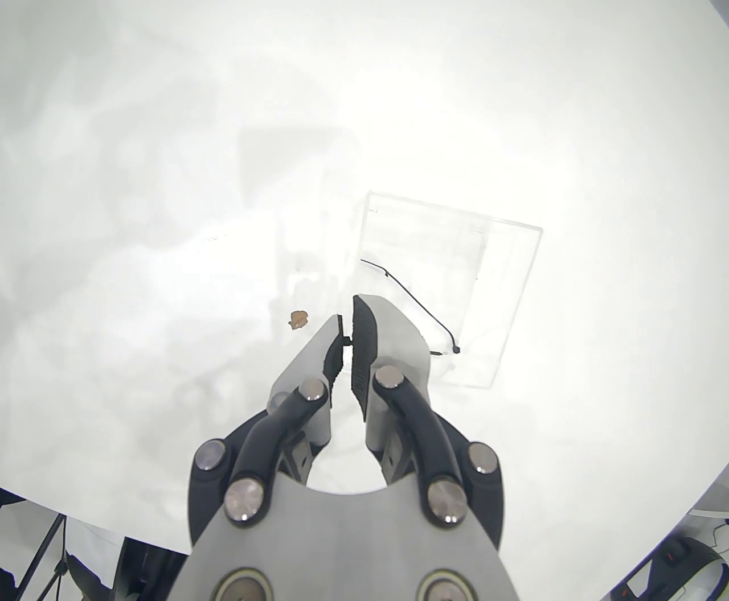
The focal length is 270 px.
Along the camera's viewing axis, the small brown crumb at pixel (299, 319) is 18.7 cm out.
The estimated depth of pixel (572, 525) from the camera is 26.1 cm.
Seen from the camera, pixel (511, 404) lies further off than pixel (160, 390) by about 4.0 cm.
The estimated depth of pixel (266, 370) from the camera is 19.1 cm.
Measured from the camera, pixel (235, 175) is 16.3 cm away.
